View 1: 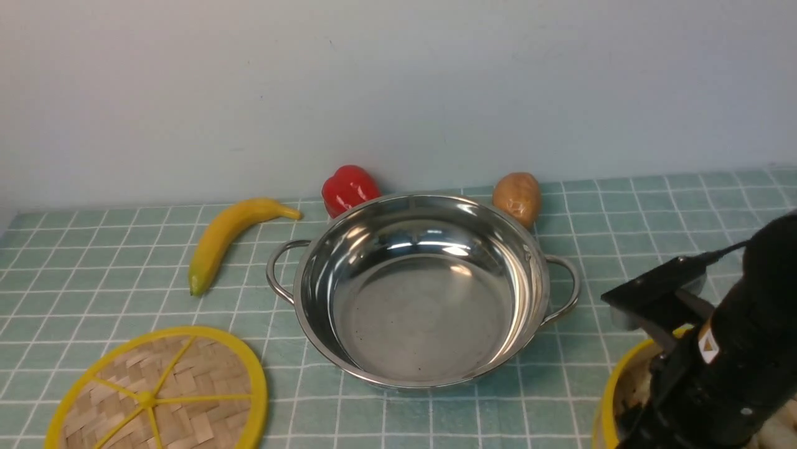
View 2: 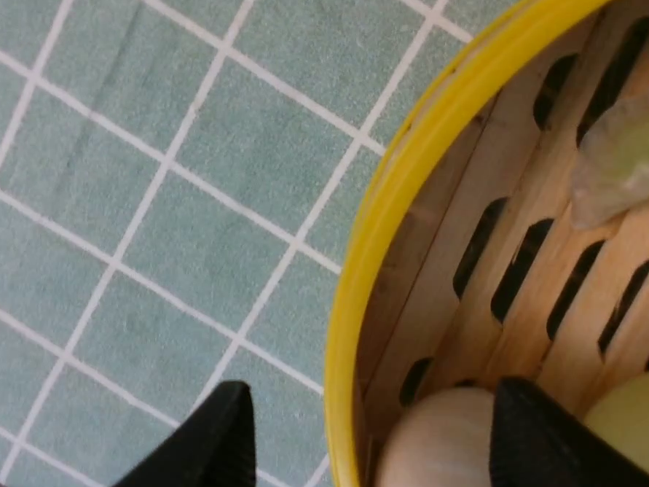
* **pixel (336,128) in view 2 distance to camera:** 20.6cm
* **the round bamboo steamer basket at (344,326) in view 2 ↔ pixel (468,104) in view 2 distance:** 5.9cm
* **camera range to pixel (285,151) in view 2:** 21.1cm
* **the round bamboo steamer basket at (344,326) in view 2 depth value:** 15.9cm
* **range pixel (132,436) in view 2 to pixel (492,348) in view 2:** 13.8cm
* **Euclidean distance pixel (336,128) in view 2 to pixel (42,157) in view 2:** 10.1cm
